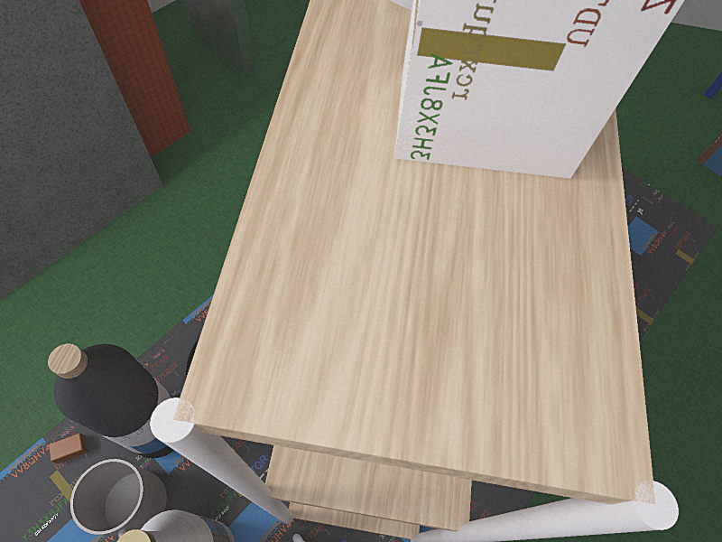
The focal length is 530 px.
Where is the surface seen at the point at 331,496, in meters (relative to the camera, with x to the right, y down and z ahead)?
(-0.026, 0.197, 0.458)

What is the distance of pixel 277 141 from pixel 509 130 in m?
0.112

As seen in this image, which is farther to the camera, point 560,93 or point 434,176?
point 434,176

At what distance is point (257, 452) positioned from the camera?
0.768 metres

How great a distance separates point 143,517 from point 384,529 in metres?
0.312

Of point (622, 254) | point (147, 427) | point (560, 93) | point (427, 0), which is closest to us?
point (427, 0)

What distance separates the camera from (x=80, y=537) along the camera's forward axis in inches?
27.77

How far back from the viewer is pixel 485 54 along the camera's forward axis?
0.667ft

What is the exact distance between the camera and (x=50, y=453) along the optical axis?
0.732 m

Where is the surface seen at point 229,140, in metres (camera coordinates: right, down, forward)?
(-0.490, -0.486, 1.959)

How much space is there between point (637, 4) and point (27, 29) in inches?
54.40

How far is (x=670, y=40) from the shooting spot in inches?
93.12

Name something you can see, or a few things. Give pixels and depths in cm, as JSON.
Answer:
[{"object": "bottle", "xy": [109, 395], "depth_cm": 54.6}, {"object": "block", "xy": [68, 448], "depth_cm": 73.5}]

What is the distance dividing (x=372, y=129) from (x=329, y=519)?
608 mm

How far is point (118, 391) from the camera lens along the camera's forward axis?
0.553m

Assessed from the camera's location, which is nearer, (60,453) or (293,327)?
(293,327)

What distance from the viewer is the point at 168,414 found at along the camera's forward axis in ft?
0.650

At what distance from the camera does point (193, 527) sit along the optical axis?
21.26 inches
